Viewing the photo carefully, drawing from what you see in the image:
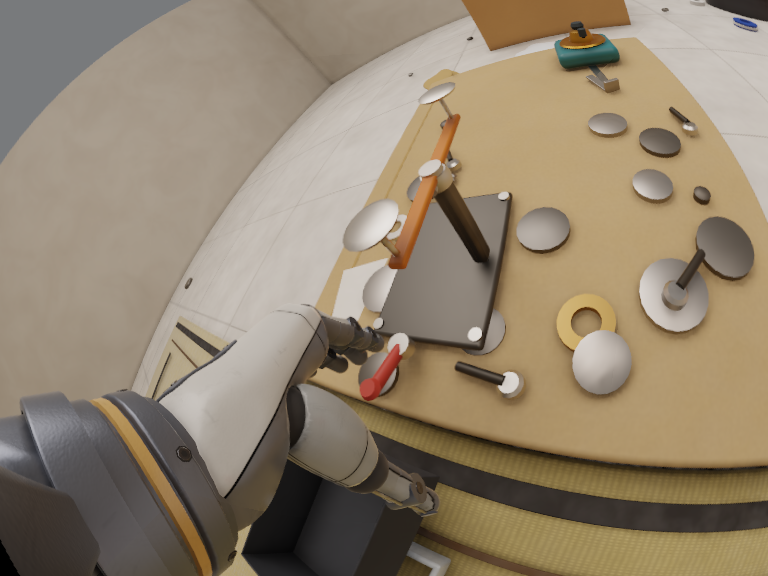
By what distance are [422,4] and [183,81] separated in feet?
6.915

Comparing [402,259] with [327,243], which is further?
[327,243]

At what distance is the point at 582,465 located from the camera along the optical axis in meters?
0.218

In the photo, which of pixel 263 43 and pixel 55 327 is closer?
pixel 55 327

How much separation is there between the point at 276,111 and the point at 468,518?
10.074 feet

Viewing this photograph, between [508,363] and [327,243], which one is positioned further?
[327,243]

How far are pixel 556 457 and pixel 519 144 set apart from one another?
48.2 cm

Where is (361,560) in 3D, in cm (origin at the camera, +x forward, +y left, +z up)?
(17.2, 1.8, -22.2)

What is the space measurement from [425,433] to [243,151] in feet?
8.514

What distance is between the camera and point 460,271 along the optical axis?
0.371 metres

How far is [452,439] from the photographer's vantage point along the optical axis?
31.8 cm

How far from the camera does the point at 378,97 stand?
1.325 meters

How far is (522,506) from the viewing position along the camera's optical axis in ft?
0.742

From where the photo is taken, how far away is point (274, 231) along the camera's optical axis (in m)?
1.056

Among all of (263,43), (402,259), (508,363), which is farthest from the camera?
(263,43)

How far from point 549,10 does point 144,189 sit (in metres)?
2.549

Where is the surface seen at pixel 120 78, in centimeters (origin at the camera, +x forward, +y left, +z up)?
(122.4, 200.9, 159.7)

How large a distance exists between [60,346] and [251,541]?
217.8 centimetres

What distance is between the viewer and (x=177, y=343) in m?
1.131

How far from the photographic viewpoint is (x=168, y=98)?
158.5cm

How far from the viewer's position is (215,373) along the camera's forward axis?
0.249 ft

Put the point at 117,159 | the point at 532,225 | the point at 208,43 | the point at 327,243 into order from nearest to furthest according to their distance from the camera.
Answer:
1. the point at 532,225
2. the point at 327,243
3. the point at 117,159
4. the point at 208,43

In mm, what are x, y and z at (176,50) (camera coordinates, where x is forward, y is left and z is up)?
(1511, 1752, 2005)
